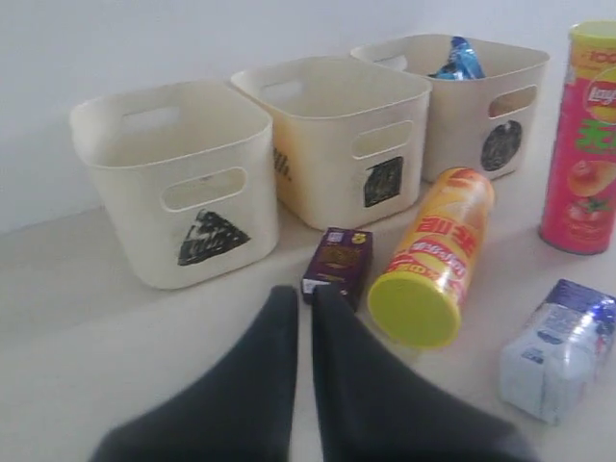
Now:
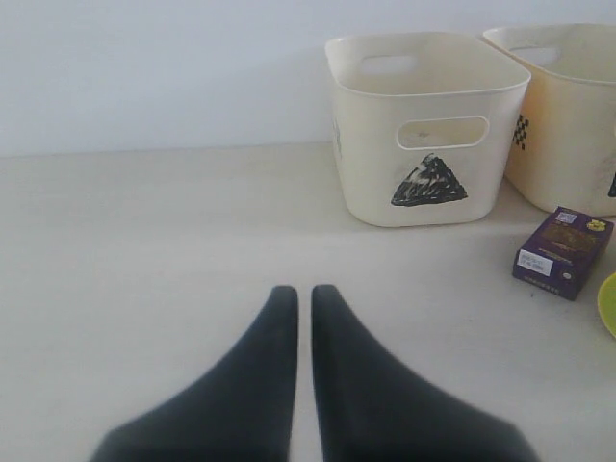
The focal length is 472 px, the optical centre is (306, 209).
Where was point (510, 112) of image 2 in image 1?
[262, 156]
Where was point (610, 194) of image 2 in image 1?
[366, 206]
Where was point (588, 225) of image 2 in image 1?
[353, 240]
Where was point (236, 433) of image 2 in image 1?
on the gripper
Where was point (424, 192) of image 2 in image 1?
[209, 246]
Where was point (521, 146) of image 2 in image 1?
[288, 179]
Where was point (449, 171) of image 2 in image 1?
[226, 221]
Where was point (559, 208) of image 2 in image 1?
[329, 228]
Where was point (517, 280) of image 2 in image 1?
[308, 306]
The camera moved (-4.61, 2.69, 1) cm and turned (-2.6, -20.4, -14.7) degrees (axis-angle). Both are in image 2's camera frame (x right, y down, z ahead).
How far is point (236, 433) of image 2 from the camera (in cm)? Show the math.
Same point in image 1: it moves with the camera, so can't triangulate
Depth by eye ≈ 5.4 cm
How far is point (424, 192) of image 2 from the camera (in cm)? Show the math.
Same point in image 1: (209, 246)
Lens distortion: small
Corrected for the turn = (209, 246) rotated by (2.6, 20.4, 14.7) degrees = (374, 220)
Disparity in x = 374 - 424 = -50 px
Pixels from centre = 374 - 306 = 68 px
Depth = (focal length * move right - pixels from centre * move ahead) / disparity = (472 * (-4.61) - 68 * 1) / (-50) = (-2175.92 - 68) / (-50) = -2243.92 / (-50) = 44.9 cm
